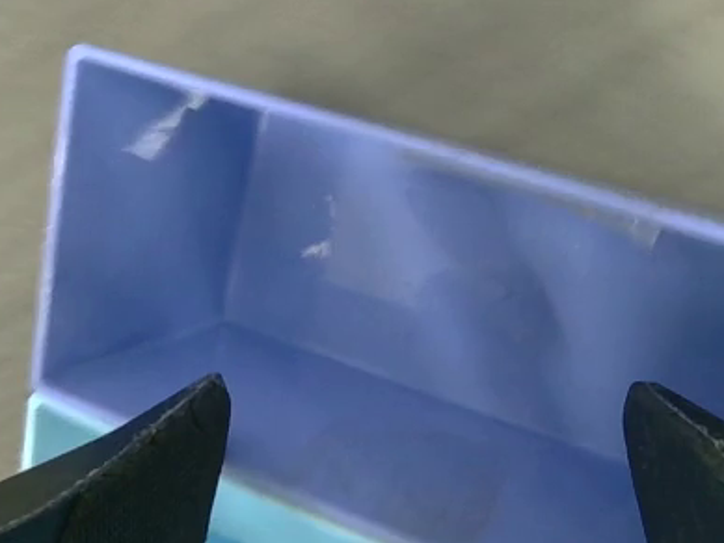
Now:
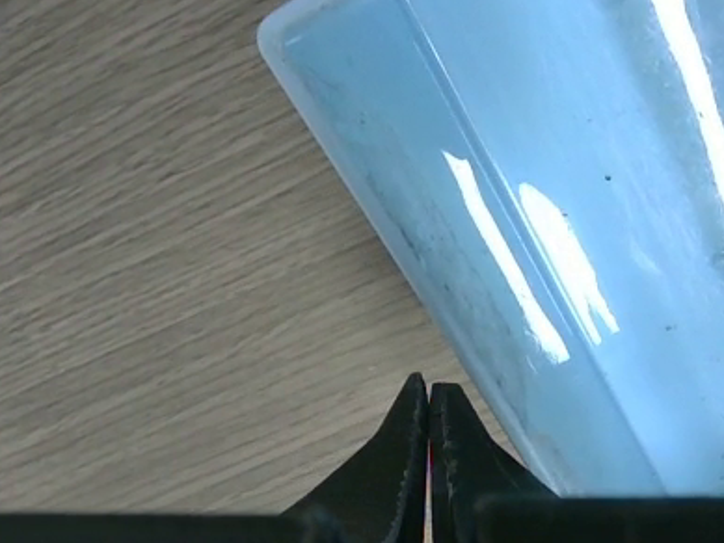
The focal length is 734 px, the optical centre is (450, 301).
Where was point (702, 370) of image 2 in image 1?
out of view
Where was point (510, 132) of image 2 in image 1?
out of view
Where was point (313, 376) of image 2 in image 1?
out of view
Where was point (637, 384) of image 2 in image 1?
out of view
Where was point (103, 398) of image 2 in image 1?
out of view
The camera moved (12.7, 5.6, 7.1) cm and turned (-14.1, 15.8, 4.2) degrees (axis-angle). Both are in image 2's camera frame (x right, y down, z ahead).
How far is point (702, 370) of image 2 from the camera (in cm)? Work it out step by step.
Match in image 1: out of view, so can't triangulate
Depth ≈ 17.0 cm
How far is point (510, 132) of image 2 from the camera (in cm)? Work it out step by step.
Match in image 1: out of view, so can't triangulate
Depth ≈ 14.8 cm
